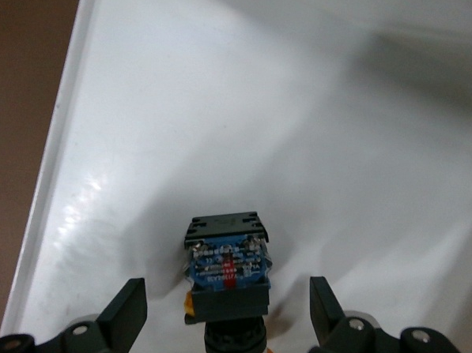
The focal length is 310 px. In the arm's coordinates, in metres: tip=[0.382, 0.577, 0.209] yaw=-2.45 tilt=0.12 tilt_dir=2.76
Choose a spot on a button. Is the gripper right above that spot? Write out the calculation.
Button: pixel (228, 279)
Spot straight below the gripper: (227, 284)
Offset right in the picture: about 0.000 m
Offset up in the picture: about 0.016 m
Picture right, in the arm's axes = (cos(yaw), sin(yaw)) = (cos(-2.45), sin(-2.45)) = (-0.770, -0.638)
Picture up, in the arm's axes = (-sin(yaw), cos(yaw)) = (0.638, -0.770)
Move = offset right * picture right + offset up * picture up = 0.000 * (-0.770, -0.638) + 0.016 * (0.638, -0.770) = (0.010, -0.012) m
New position = tip + move = (0.382, 0.577) + (0.010, -0.012) = (0.392, 0.565) m
Length of the move = sqrt(0.010^2 + (-0.012)^2) = 0.016 m
Lined up (within 0.02 m)? 0.016 < 0.02, so yes
